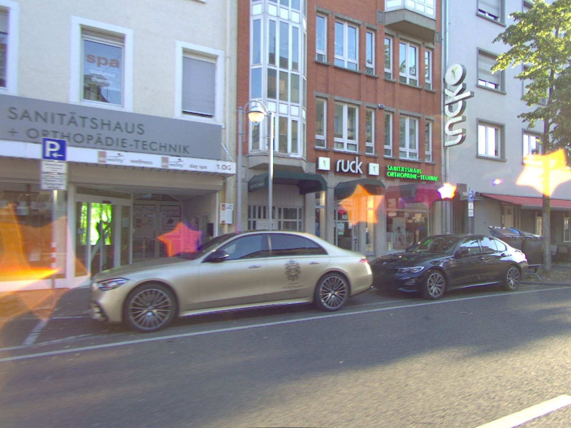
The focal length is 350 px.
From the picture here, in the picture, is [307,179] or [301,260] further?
[307,179]

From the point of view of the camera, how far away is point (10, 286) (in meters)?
8.10

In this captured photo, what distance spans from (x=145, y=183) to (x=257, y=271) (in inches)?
196

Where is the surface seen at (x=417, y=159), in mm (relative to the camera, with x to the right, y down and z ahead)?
(5231, -2079, 13869)

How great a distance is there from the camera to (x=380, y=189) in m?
11.3

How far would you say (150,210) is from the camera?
14.6 m

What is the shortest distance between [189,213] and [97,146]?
16.9ft

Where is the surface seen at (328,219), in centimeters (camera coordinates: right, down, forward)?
(147, 18, 1196)

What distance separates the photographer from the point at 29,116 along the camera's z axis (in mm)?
7319

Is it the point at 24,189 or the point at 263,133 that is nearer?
the point at 263,133

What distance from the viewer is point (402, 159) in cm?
1359

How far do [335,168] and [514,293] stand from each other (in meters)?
6.27

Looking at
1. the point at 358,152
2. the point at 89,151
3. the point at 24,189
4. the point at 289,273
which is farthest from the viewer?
the point at 24,189

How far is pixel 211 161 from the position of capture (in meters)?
9.00

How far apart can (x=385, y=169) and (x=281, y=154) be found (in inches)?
173

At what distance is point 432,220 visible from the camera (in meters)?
14.2

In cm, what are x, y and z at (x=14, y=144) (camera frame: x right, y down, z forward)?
(-547, -136, 718)

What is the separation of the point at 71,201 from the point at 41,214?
5321 millimetres

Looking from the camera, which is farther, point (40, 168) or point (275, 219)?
point (275, 219)

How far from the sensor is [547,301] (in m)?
7.04

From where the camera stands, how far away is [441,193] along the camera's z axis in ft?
44.7

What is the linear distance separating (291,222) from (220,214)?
3062mm

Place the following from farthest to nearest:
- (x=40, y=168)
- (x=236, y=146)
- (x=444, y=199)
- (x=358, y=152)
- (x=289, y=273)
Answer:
(x=444, y=199)
(x=358, y=152)
(x=236, y=146)
(x=40, y=168)
(x=289, y=273)
